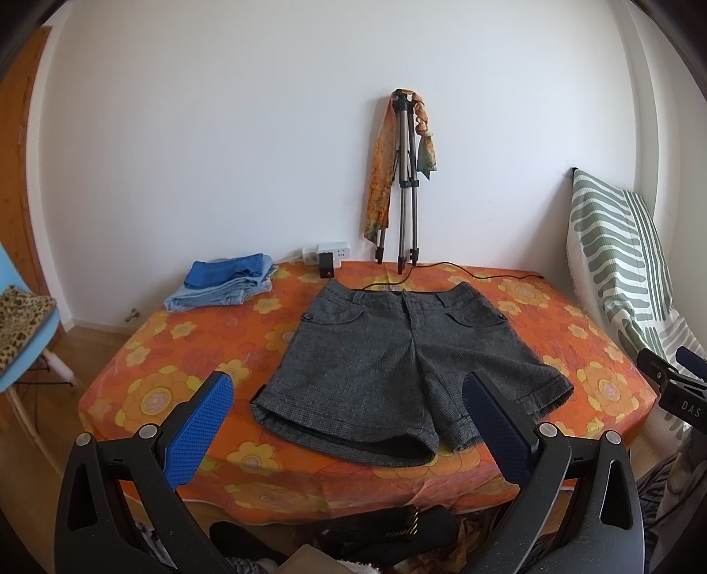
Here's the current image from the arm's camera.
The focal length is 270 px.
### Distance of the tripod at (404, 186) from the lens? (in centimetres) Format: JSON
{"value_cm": 63.8}

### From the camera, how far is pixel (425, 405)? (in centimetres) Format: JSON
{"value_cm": 31.9}

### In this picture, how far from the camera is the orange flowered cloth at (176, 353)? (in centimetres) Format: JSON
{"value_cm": 43.0}

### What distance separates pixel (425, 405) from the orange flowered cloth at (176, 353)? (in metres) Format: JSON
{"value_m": 0.445}

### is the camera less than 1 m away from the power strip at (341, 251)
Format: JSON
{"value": true}

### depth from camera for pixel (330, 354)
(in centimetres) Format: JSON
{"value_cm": 42.2}

